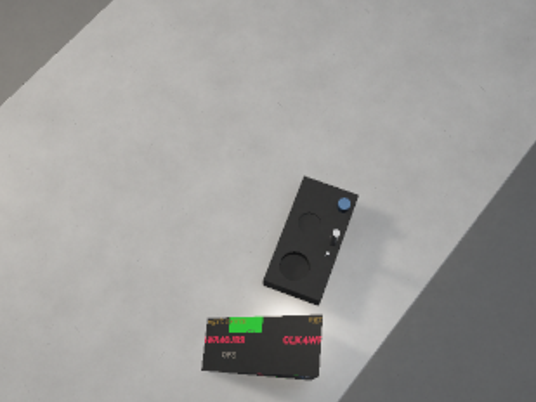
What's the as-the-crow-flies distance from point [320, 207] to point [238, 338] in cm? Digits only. 19
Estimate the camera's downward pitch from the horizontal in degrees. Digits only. 69
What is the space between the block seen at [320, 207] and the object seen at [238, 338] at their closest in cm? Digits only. 3
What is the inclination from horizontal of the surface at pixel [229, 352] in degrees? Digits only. 38
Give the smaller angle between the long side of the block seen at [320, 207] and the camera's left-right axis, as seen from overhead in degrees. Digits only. 69
